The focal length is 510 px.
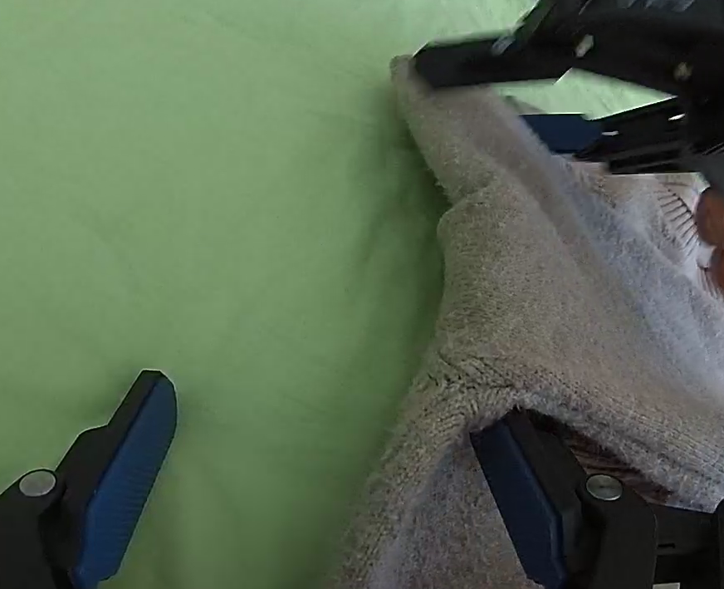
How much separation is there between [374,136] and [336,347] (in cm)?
9.5

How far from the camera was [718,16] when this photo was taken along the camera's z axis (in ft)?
0.280

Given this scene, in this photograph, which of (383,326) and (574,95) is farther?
(574,95)

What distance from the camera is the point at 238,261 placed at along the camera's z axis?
14.2 centimetres

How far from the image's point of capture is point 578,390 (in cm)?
10.1

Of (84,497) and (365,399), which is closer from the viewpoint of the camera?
(84,497)

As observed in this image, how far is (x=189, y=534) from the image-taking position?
9.9 cm

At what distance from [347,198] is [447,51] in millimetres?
62

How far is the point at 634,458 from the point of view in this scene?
10.2 centimetres

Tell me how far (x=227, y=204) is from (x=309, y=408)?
67 mm

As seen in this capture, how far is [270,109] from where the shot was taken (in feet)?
0.590

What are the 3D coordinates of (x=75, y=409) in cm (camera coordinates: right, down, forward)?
(-6.5, 2.8, 10.2)

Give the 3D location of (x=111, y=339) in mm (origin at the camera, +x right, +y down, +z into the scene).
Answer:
(-61, 12, 114)

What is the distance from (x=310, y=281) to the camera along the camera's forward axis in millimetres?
149

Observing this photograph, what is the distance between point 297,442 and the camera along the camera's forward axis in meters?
0.122

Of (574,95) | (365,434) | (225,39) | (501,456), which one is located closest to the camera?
(501,456)

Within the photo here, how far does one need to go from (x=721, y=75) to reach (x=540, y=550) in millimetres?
119

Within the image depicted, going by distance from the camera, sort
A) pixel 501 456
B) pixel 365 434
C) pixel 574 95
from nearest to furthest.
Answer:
pixel 501 456 → pixel 365 434 → pixel 574 95

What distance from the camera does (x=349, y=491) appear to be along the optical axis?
4.74 inches

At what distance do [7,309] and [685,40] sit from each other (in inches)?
7.14

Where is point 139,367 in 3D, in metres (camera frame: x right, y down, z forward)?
(-0.054, 0.019, 0.114)

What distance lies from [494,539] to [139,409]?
8.4 cm

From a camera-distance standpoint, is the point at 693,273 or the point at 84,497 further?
the point at 693,273
